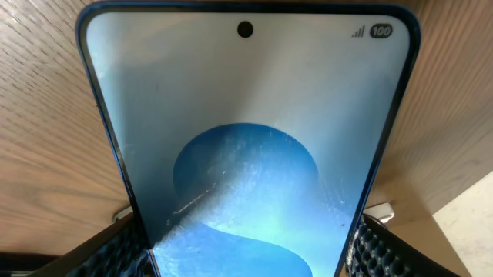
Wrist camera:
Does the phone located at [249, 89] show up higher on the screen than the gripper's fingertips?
Yes.
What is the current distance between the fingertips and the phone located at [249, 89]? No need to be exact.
Around 6 cm, I'd say.
